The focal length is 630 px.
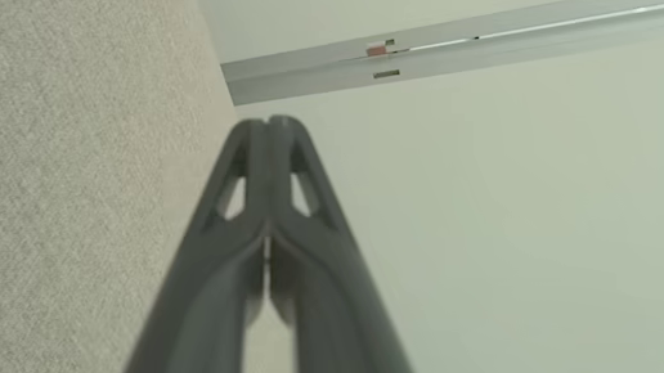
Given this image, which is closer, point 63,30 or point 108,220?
point 63,30

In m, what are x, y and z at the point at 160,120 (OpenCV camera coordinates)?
(-0.097, -0.038, 0.347)

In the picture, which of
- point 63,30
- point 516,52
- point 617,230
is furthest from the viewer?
point 617,230

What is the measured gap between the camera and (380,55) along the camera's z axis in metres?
0.829

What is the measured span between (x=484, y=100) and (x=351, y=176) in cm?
21.6

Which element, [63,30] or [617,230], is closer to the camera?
[63,30]

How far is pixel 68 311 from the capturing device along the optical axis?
0.827ft

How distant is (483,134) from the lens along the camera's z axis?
890mm

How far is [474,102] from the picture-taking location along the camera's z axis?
0.862 m

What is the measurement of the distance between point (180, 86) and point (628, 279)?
0.843 metres

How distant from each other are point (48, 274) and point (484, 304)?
0.906 meters

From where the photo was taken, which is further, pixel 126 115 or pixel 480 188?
pixel 480 188

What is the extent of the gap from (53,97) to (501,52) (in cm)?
67.2

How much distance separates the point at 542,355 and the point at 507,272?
185mm

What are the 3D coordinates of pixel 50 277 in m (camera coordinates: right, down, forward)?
(-0.110, 0.036, 0.241)

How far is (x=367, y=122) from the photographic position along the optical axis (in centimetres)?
89.1

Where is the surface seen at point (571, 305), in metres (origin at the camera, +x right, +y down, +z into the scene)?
(0.365, 0.178, 1.049)

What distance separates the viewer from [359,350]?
0.067 metres

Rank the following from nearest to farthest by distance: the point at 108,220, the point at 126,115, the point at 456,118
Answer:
the point at 108,220, the point at 126,115, the point at 456,118

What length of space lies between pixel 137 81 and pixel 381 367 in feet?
0.953

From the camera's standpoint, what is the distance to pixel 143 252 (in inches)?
12.38

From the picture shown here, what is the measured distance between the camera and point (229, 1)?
0.783 meters

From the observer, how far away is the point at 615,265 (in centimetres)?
99.8
